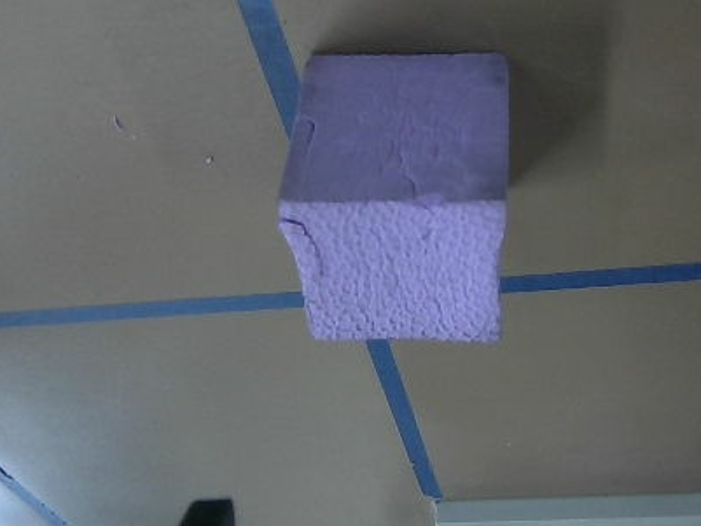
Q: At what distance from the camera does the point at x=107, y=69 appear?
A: 9.8 inches.
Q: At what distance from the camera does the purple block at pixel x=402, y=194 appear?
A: 7.6 inches.
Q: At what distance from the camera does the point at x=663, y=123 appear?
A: 9.4 inches.
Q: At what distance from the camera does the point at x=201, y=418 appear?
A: 16.3 inches.
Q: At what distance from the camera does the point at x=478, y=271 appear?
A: 8.1 inches.
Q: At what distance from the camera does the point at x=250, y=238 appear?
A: 11.9 inches.
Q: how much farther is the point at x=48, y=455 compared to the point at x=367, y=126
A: 9.9 inches.
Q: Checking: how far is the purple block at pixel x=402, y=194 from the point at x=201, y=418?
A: 10.0 inches.
